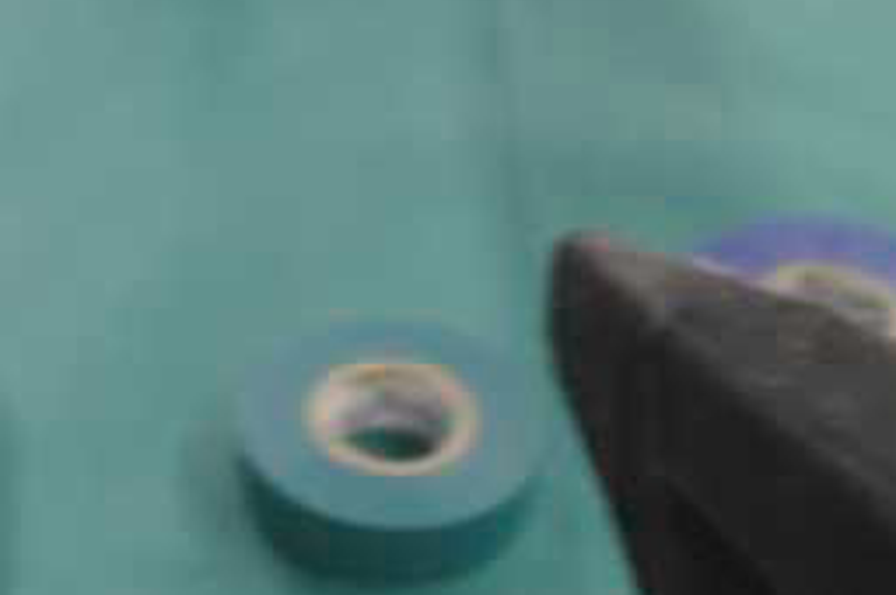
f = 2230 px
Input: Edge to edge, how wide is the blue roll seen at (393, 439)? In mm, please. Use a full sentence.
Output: The physical width of the blue roll seen at (393, 439) comes out to 69 millimetres.
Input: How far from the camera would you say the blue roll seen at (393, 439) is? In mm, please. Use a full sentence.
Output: The image puts the blue roll seen at (393, 439) at a depth of 545 millimetres.
